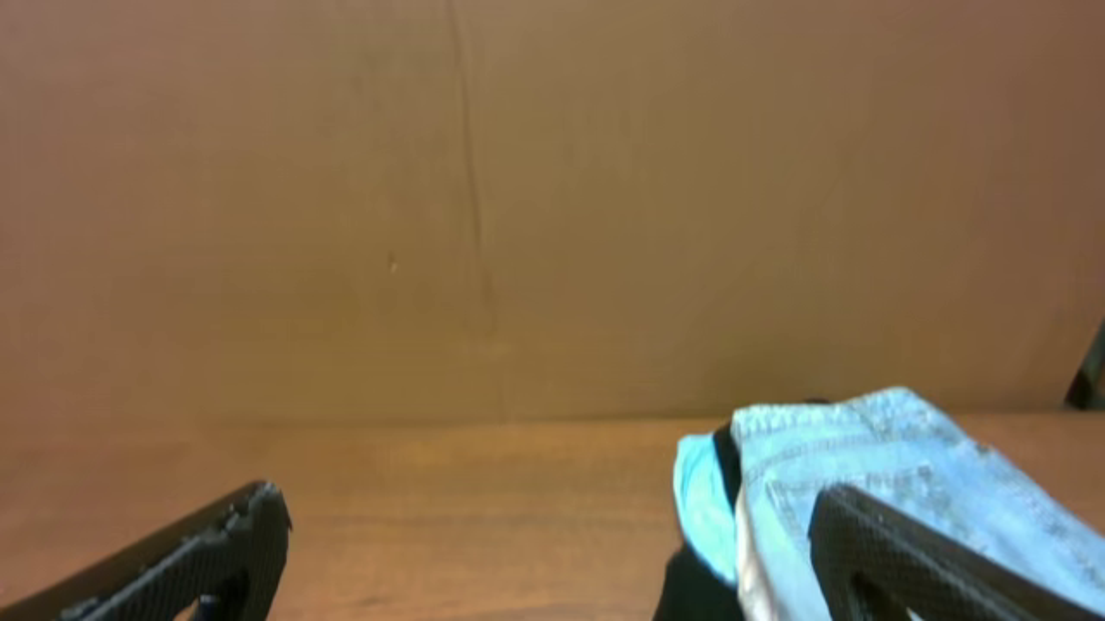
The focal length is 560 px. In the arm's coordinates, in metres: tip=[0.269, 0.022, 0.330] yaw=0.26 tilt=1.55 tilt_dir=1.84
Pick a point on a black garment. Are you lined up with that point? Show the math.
Black garment: pixel (696, 595)
Going straight down, the gripper lands: below the image
Error right in the image ≈ 0.087 m
Error up in the image ≈ 0.229 m
Image right, in the arm's axes = (cos(yaw), sin(yaw)) = (cos(0.26), sin(0.26)) = (0.966, 0.257)
Image up, in the arm's axes = (-sin(yaw), cos(yaw)) = (-0.257, 0.966)
Move = error right × image right + error up × image up = 0.087 × (0.966, 0.257) + 0.229 × (-0.257, 0.966) = (0.025, 0.244) m
New position = tip + move = (0.269, 0.022) + (0.025, 0.244) = (0.294, 0.266) m
Length of the move = √(0.025² + 0.244²) = 0.245 m
Lined up (within 0.02 m)? 0.245 ≥ 0.02, so no
